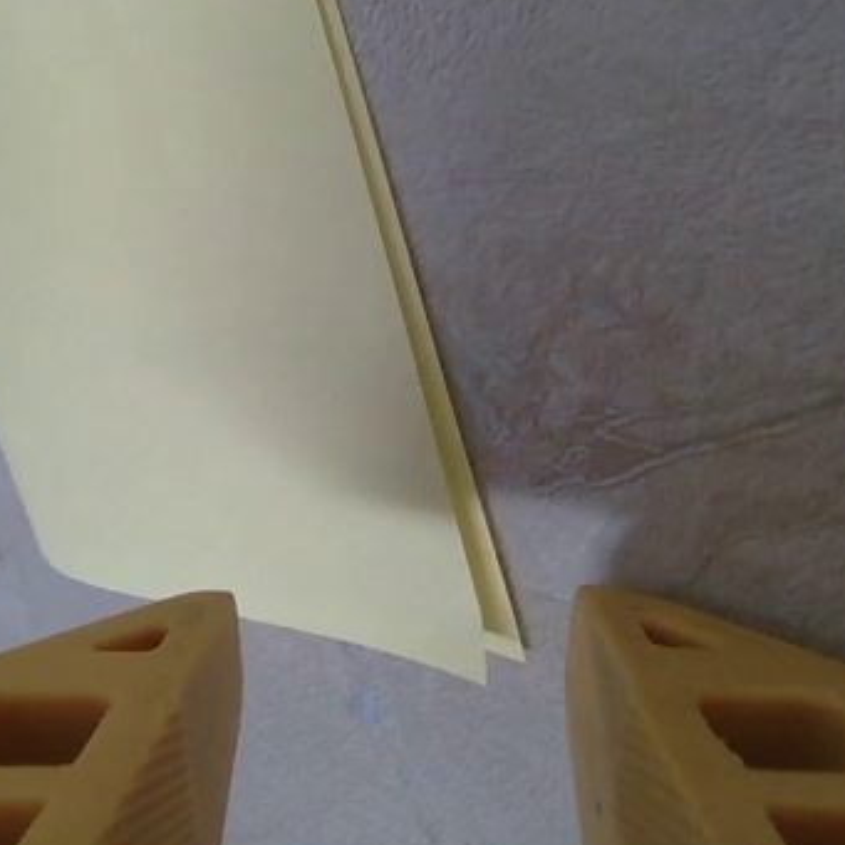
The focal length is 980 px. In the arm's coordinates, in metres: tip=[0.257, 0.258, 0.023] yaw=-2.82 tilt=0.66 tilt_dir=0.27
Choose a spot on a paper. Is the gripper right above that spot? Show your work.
Paper: pixel (105, 63)
Spot straight below the gripper: (484, 561)
Error right in the image ≈ -0.052 m
Error up in the image ≈ 0.046 m
Image right, in the arm's axes = (cos(yaw), sin(yaw)) = (cos(-2.82), sin(-2.82)) = (-0.949, -0.316)
Image up, in the arm's axes = (-sin(yaw), cos(yaw)) = (0.316, -0.949)
Move = error right × image right + error up × image up = -0.052 × (-0.949, -0.316) + 0.046 × (0.316, -0.949) = (0.064, -0.027) m
New position = tip + move = (0.257, 0.258) + (0.064, -0.027) = (0.321, 0.231) m
Length of the move = √(0.064² + (-0.027)²) = 0.069 m
Lined up (within 0.02 m)? 0.069 ≥ 0.02, so no
